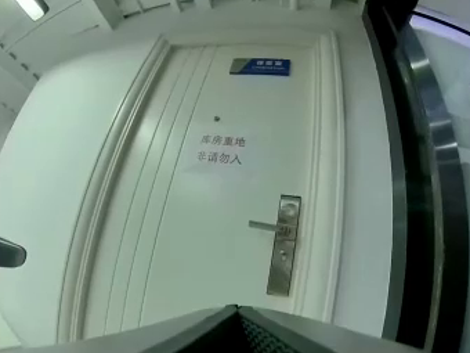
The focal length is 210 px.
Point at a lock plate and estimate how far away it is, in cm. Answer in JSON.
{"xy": [284, 242], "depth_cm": 68.7}
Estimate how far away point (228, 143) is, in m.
0.837
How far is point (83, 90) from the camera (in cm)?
108.2
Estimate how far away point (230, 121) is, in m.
0.872
